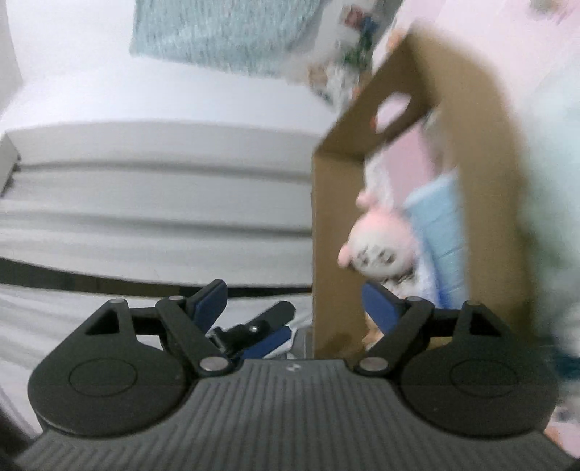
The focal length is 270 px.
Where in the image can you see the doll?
(377,246)

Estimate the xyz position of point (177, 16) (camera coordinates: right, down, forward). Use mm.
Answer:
(-794, -1453, 1283)

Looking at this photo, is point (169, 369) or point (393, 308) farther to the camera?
point (393, 308)

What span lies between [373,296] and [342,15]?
172.0cm

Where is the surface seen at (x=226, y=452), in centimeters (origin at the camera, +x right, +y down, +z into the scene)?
(-1.1, 3.7, 3.2)

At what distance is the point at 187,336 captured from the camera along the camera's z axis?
0.069 meters

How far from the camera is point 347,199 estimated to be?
16.83 inches

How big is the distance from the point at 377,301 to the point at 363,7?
172.2 centimetres

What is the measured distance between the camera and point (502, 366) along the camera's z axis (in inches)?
1.77

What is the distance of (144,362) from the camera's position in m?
0.051

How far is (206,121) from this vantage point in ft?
5.383

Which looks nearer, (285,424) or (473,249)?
(285,424)

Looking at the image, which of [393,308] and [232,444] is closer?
[232,444]

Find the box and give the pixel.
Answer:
(363,174)

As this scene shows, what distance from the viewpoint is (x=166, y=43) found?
148.3 cm

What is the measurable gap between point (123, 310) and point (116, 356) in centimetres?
3.0

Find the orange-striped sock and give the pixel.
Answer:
[373,333]

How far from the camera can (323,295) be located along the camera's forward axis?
399mm

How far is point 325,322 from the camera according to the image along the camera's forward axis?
0.392m
